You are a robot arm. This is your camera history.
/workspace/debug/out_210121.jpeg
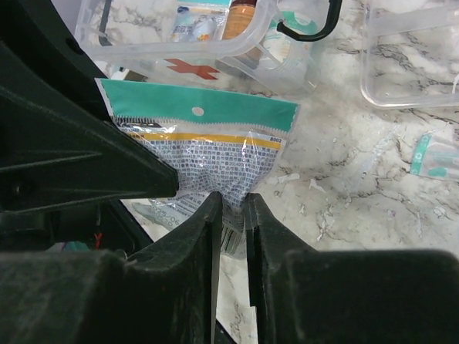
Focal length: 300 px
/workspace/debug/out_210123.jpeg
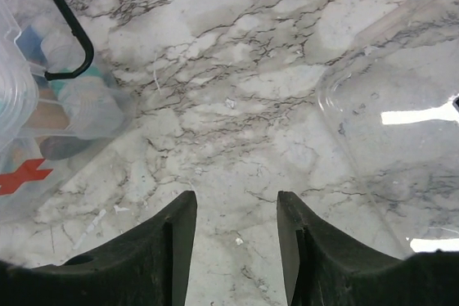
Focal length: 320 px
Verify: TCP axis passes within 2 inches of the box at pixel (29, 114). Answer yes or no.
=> No
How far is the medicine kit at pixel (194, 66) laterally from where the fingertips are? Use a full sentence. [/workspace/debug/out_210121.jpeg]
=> The left-right offset of the medicine kit at pixel (194, 66) with respect to the end effector is 1.6 inches left.
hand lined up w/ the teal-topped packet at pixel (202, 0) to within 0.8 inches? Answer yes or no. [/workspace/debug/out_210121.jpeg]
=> No
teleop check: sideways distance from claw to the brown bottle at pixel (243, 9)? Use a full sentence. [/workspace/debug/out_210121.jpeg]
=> The off-center distance of the brown bottle at pixel (243, 9) from the gripper centerline is 0.2 inches right.
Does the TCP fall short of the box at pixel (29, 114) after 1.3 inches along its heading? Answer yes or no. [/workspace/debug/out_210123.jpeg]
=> Yes
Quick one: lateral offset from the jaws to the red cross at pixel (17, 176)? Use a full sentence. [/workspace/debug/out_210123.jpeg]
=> The arm's lateral step to align the jaws with the red cross at pixel (17, 176) is 7.9 inches left.
